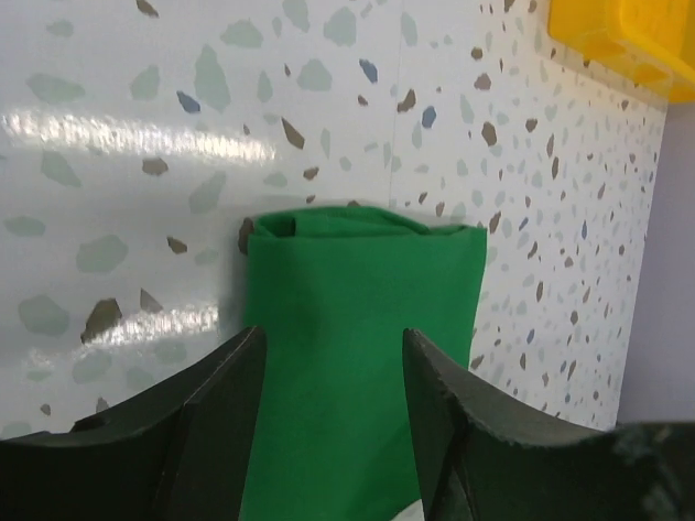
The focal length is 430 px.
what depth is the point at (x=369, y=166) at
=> approximately 259 millimeters
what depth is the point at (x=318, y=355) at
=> approximately 219 millimeters
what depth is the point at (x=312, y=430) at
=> approximately 221 millimeters
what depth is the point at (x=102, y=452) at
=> approximately 52 millimeters
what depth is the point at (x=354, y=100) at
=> approximately 244 millimeters
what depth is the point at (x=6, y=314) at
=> approximately 161 millimeters
